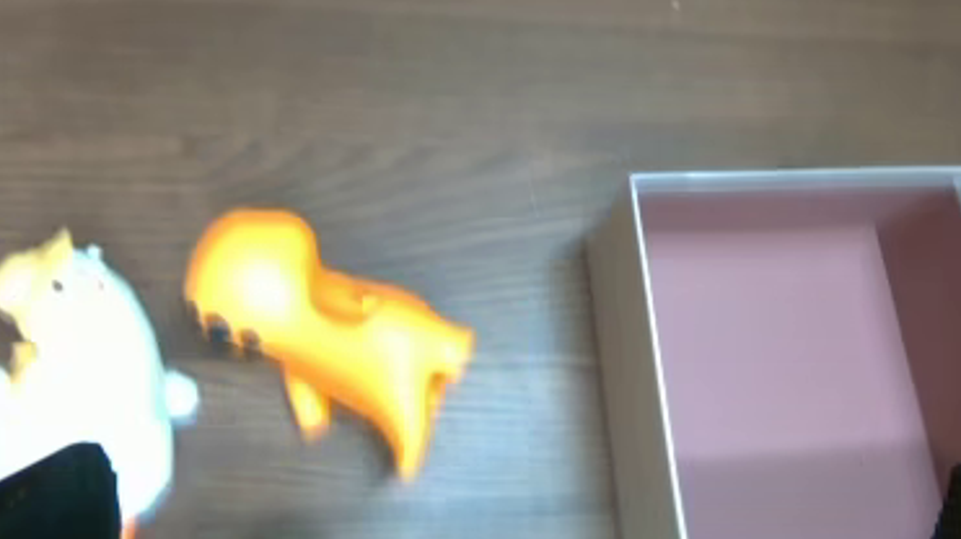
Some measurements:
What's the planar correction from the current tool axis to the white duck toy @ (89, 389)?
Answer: 18.6 cm to the left and 15.9 cm down
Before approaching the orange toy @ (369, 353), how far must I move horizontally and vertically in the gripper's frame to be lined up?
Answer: 7.3 cm to the left and 16.1 cm down
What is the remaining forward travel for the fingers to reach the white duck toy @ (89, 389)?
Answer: ~20.8 cm
